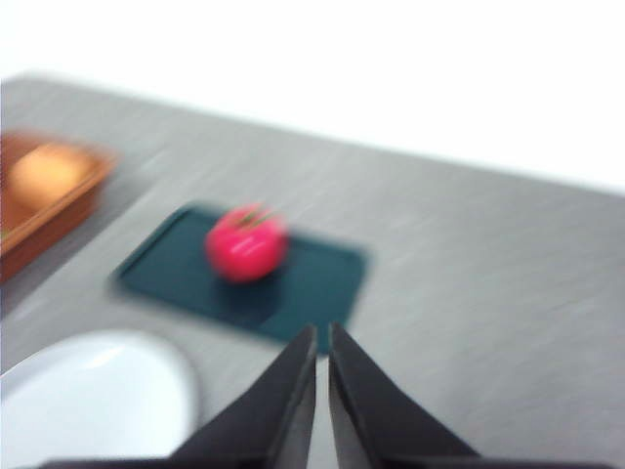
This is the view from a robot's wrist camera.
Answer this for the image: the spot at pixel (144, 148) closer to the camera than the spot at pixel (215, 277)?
no
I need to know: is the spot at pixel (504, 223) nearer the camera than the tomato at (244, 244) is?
no
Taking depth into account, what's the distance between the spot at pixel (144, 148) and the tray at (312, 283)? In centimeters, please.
38.2 centimeters or so.
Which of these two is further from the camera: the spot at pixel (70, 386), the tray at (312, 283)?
The tray at (312, 283), I'd say.
